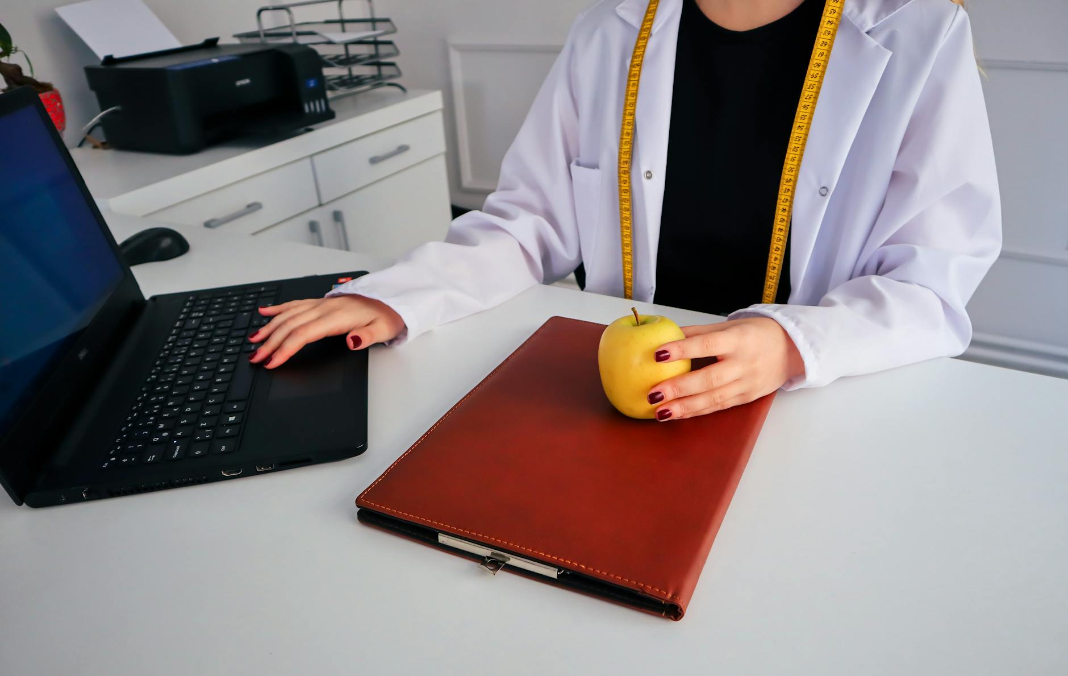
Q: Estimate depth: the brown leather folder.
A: About 63.8 centimeters
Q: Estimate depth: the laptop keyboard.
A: About 77.3 centimeters
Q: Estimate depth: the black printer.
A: About 160.9 centimeters
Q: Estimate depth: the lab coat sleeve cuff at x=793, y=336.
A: About 74.2 centimeters
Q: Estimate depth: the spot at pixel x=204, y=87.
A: About 159.4 centimeters
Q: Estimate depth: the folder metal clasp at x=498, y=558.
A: About 60.2 centimeters
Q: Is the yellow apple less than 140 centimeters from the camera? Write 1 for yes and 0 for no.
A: 1
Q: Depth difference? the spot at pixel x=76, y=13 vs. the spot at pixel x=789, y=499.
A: About 102.9 centimeters
